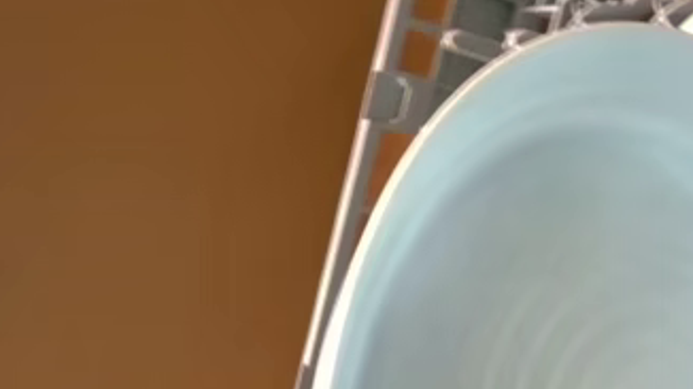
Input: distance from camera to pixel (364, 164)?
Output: It's 42.0 centimeters away.
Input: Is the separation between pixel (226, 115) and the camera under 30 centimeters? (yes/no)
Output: No.
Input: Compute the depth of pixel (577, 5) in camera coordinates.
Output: Estimated at 39.0 centimeters.
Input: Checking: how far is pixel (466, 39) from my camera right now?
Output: The camera is 42.2 centimeters from pixel (466, 39).
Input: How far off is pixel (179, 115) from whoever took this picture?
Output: It's 60.6 centimeters away.
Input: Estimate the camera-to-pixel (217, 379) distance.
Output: Looks like 62.0 centimeters.
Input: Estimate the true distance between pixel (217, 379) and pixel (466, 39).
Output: approx 37.9 centimeters
